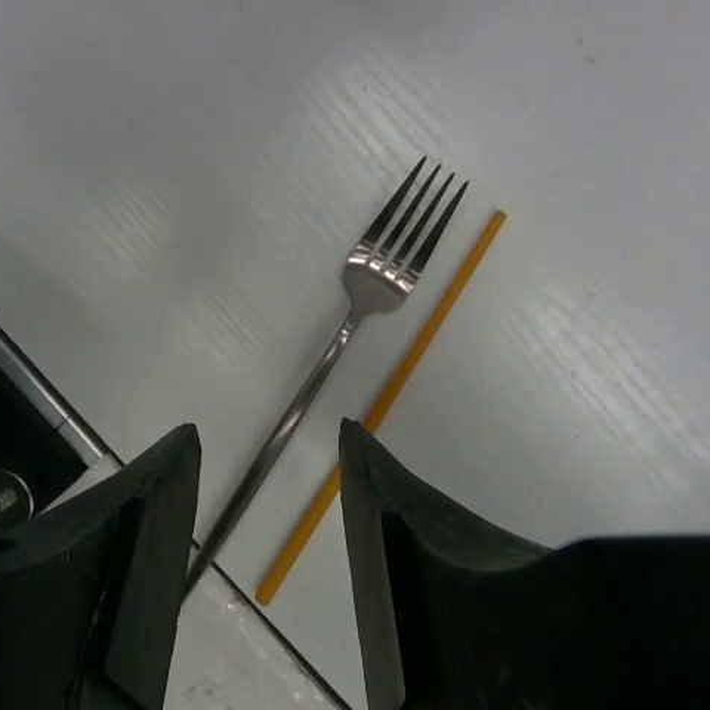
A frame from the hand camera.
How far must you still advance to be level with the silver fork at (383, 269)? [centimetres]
9.1
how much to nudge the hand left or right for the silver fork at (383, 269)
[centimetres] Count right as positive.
4.2
